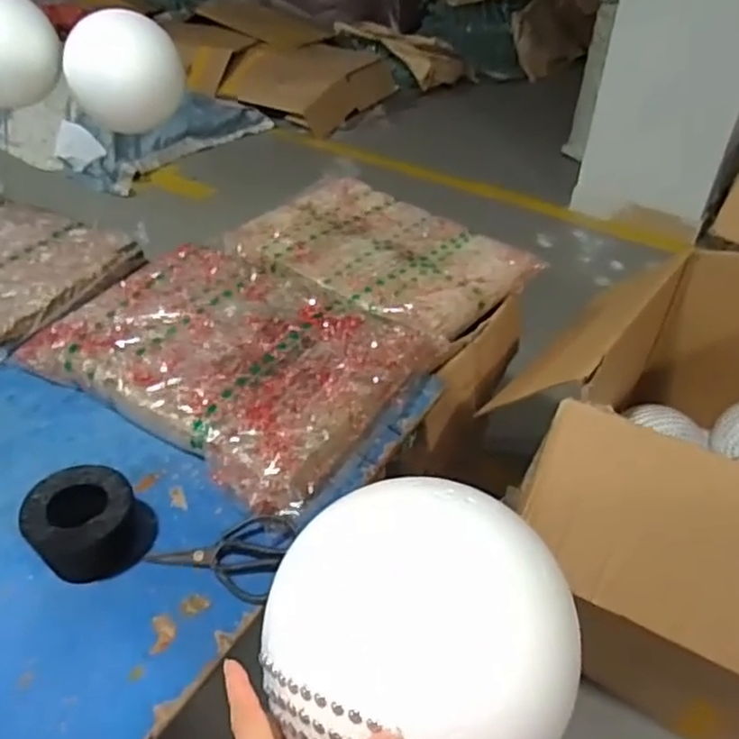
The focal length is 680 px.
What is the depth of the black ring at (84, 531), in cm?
76.4
